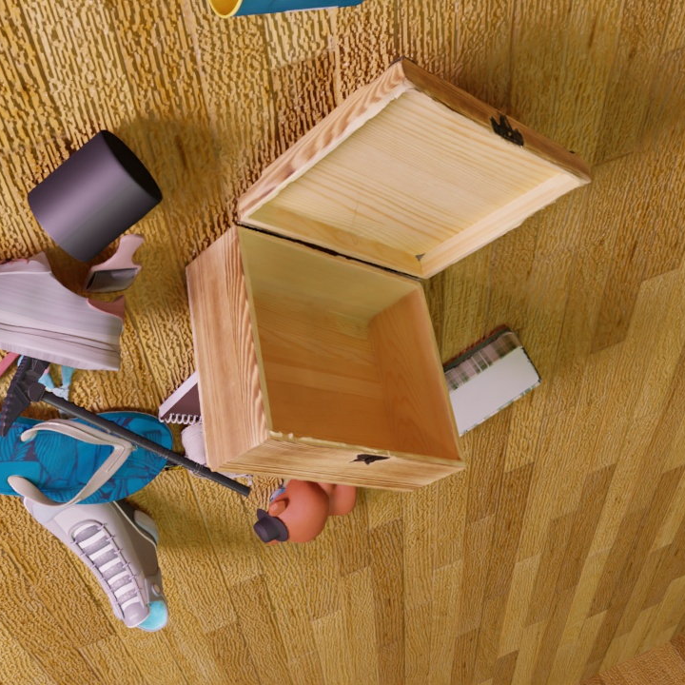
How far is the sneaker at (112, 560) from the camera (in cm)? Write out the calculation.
Opposite edges: (26, 499), (133, 628)
Physical span across the view ≈ 20.6 cm
Span in the image = √((133 - 26)² + (628 - 499)²) = 168 px
Focal length ≈ 870 px
Depth = focal length · physical span / span in the image = 870 · 20.6 / 168 = 106.7 cm
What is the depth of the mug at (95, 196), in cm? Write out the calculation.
Opposite edges: (48, 236), (140, 160)
Physical span across the view ≈ 10.6 cm
Span in the image = √((140 - 48)² + (236 - 160)²) = 119 px
Depth = focal length · physical span / span in the image = 870 · 10.6 / 119 = 77.5 cm
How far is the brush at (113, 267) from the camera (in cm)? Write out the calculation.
Opposite edges: (143, 236), (87, 293)
Physical span across the view ≈ 7.4 cm
Span in the image = √((143 - 87)² + (293 - 236)²) = 80 px
Depth = focal length · physical span / span in the image = 870 · 7.4 / 80 = 80.5 cm
